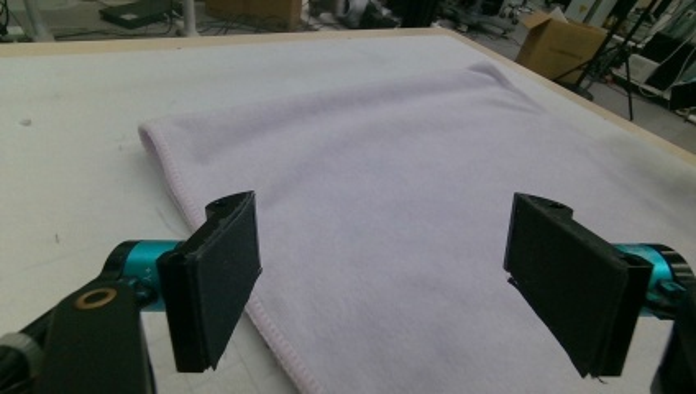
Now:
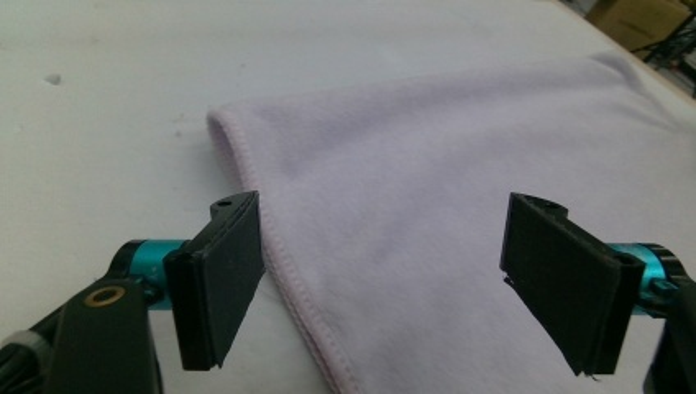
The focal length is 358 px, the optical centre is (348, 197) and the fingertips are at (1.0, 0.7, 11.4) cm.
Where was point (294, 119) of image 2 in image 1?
[204, 126]
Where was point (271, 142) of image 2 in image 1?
[187, 142]
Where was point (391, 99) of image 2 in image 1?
[285, 109]
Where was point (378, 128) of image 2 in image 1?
[275, 131]
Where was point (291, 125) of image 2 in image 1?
[202, 130]
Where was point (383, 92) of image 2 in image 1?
[277, 105]
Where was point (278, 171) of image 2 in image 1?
[193, 161]
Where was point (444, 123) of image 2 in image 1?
[332, 124]
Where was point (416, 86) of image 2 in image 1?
[307, 100]
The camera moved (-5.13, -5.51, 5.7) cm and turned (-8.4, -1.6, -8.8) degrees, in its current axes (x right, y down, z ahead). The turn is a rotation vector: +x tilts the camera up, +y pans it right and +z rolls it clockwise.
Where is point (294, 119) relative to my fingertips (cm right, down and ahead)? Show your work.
Match in image 1: (204, 126)
Lens distortion: small
Corrected for the turn = (204, 126) rotated by (8.4, 1.6, 8.8) degrees = (226, 49)
Shift in y = 49 − 119 = -70 px
Pixels from centre = 49 − 197 = -148 px
Depth = (focal length × move down − pixels from centre × move ahead) / shift = (358 × (-5.51) − (-148) × 5.7) / (-70) = (-1972.58 − (-843.6)) / (-70) = -1128.98 / (-70) = 16.1 cm
Right of the camera = (x − centre x) × depth / focal length = (294 − 348) × 16.1 / 358 = -2.4 cm
Down from the camera = (y − centre y) × depth / focal length = (119 − 197) × 16.1 / 358 = -3.5 cm
Offset = (right, down, depth) − fingertips = (-2.4, -3.5, 16.1) − (1.0, 0.7, 11.4) = (-3.4, -4.2, 4.7) cm
Would the fingertips close on that exact spot? no
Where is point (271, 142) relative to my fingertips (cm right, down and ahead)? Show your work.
Match in image 1: (187, 142)
Lens distortion: small
Corrected for the turn = (187, 142) rotated by (8.4, 1.6, 8.8) degrees = (207, 64)
Shift in y = 64 − 142 = -78 px
Pixels from centre = 64 − 197 = -133 px
Depth = (focal length × move down − pixels from centre × move ahead) / shift = (358 × (-5.51) − (-133) × 5.7) / (-78) = (-1972.58 − (-758.1)) / (-78) = -1214.48 / (-78) = 15.6 cm
Right of the camera = (x − centre x) × depth / focal length = (271 − 348) × 15.6 / 358 = -3.4 cm
Down from the camera = (y − centre y) × depth / focal length = (142 − 197) × 15.6 / 358 = -2.4 cm
Offset = (right, down, depth) − fingertips = (-3.4, -2.4, 15.6) − (1.0, 0.7, 11.4) = (-4.4, -3.1, 4.2) cm
Would the fingertips close on that exact spot? no
